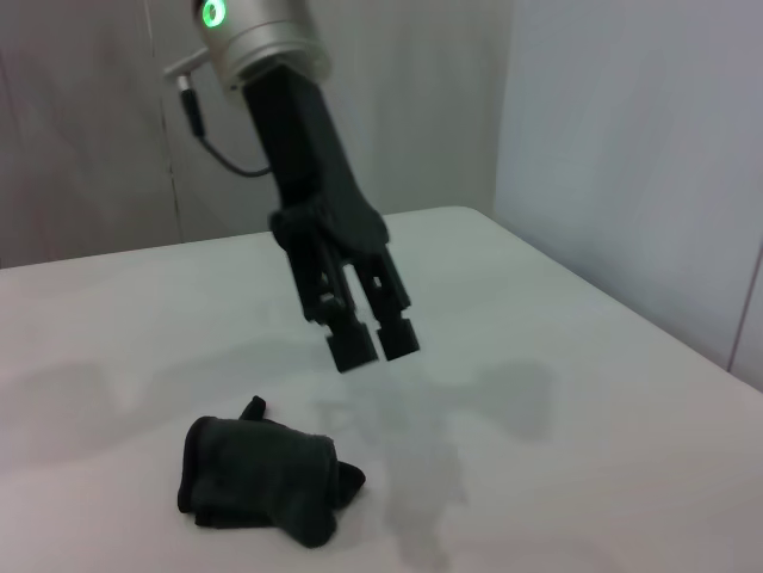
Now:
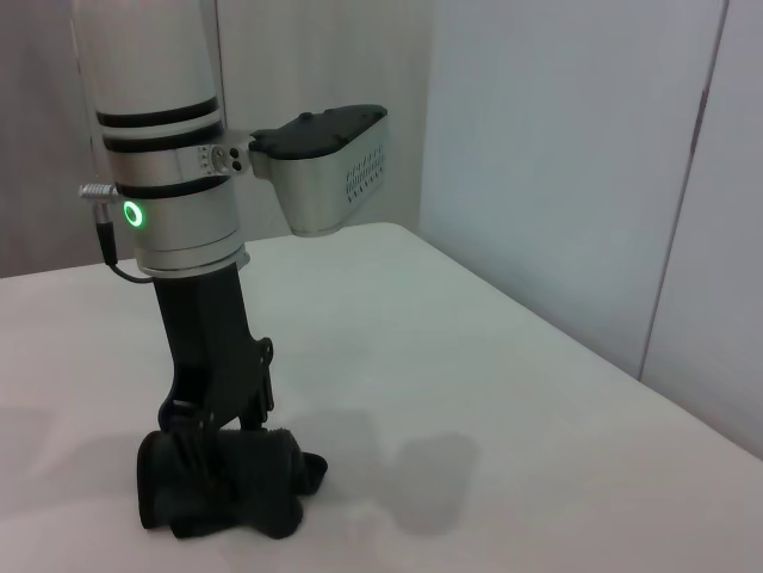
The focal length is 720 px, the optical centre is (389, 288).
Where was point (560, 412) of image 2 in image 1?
[643, 406]
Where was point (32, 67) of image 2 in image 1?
[111, 47]
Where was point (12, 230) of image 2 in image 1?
[89, 207]
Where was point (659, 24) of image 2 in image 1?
out of view
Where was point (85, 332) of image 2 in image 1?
[165, 308]
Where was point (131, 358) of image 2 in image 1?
[210, 335]
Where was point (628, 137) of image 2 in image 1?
[725, 120]
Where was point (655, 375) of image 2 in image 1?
[743, 371]
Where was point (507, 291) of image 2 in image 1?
[584, 279]
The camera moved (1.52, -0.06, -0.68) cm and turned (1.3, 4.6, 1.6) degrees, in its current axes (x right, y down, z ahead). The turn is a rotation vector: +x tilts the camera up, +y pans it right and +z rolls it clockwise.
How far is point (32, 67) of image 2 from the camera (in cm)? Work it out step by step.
In image 1: (111, 47)
Lens distortion: small
With the camera's turn undone = (111, 47) rotated by (-1.3, -4.6, -1.6) degrees = (38, 66)
Shift in x = 38 - 32 = 6 px, too small to triangulate
Estimated depth ≈ 171.1 cm
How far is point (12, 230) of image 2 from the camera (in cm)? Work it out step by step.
In image 1: (89, 207)
Lens distortion: small
With the camera's turn undone = (89, 207) rotated by (-1.3, -4.6, -1.6) degrees = (17, 230)
Shift in x = 17 - 12 = 5 px, too small to triangulate
Estimated depth ≈ 181.5 cm
